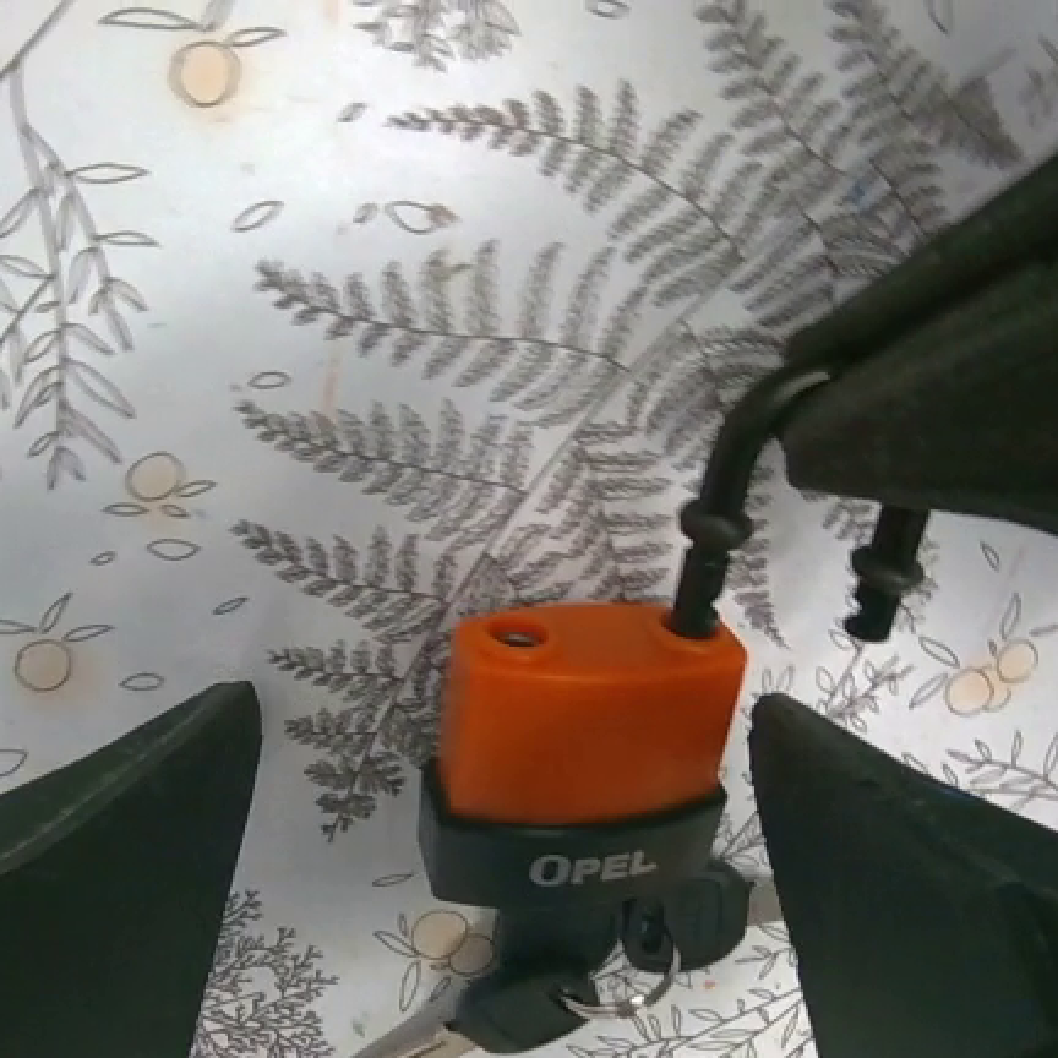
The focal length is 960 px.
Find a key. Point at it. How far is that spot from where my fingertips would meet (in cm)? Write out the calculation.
Where the fingertips would meet: pixel (501, 713), depth ≈ 14.9 cm
Key: pixel (510, 1010), depth ≈ 16.4 cm
Ahead = object depth − fingertip depth = 16.4 − 14.9 = 1.5 cm
Right of the fingertips ≈ 0.1 cm
Down from the fingertips ≈ 5.3 cm
Total distance = √(ahead² + right² + down²) = √(1.5² + 0.1² + 5.3²) = 5.5 cm
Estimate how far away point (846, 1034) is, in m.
0.109
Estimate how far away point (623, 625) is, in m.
0.139
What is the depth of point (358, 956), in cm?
16.7
